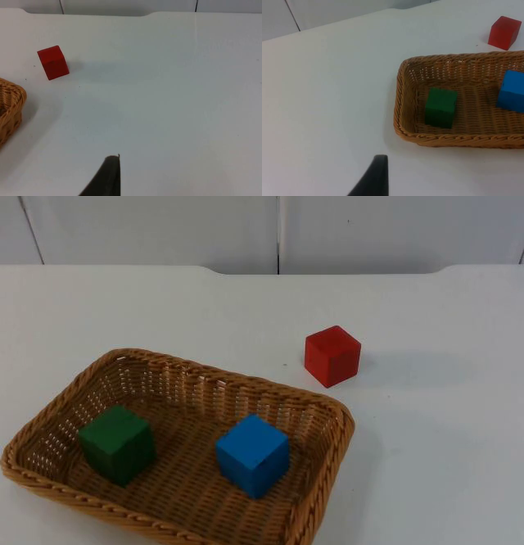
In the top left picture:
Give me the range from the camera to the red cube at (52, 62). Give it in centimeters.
53.2 cm.

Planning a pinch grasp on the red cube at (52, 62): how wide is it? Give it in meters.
0.048 m.

